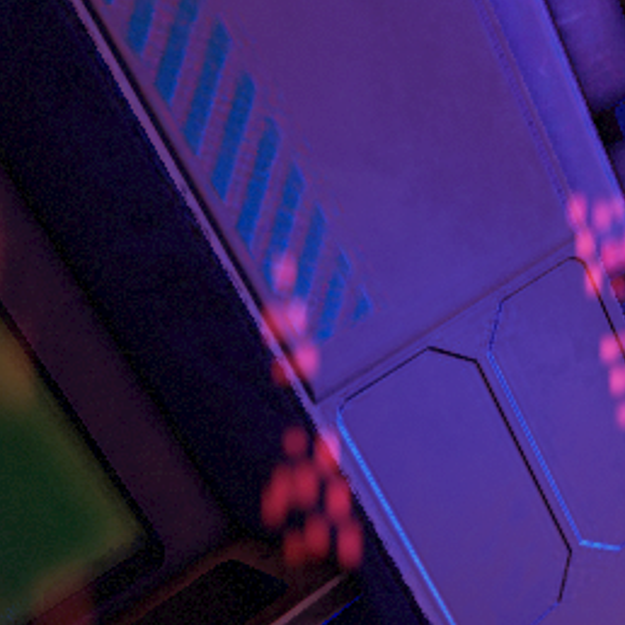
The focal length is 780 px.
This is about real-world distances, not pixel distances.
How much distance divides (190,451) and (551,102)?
112 centimetres

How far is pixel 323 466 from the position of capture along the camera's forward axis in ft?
4.29

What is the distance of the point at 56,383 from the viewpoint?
1763mm

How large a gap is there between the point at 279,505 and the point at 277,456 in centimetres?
15

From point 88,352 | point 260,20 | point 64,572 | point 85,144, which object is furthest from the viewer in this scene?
point 64,572

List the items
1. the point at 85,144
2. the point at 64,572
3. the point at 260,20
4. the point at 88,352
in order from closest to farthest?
the point at 260,20
the point at 85,144
the point at 88,352
the point at 64,572

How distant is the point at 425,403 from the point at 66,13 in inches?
31.0

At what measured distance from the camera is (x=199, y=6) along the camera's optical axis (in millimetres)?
1240

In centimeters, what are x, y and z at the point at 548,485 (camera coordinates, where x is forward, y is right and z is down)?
(141, 45, 33)

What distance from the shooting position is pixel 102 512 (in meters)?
1.88

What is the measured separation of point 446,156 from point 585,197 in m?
0.59

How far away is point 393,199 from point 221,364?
410mm

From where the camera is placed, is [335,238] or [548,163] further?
[548,163]

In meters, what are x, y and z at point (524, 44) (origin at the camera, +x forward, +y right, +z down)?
(1.73, 0.49, -0.61)

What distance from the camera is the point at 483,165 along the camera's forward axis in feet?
4.52

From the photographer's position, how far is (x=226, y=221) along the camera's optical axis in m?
1.25

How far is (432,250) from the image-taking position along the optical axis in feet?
4.41

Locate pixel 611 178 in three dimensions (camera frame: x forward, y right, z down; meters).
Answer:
(1.81, 0.74, -0.33)

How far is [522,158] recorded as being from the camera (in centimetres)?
140

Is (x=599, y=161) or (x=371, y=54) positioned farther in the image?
(x=599, y=161)

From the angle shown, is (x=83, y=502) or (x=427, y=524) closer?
(x=427, y=524)

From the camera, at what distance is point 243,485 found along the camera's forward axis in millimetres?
1609

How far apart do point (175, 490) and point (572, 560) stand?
0.85 m
